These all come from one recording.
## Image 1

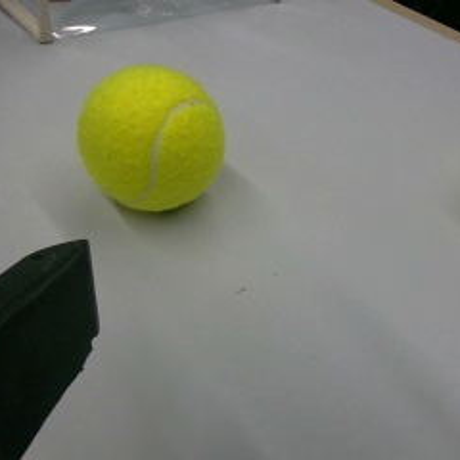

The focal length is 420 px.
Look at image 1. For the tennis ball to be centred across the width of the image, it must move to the right.
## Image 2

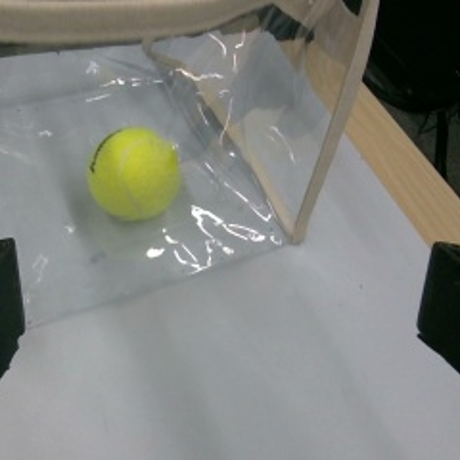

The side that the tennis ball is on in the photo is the left.
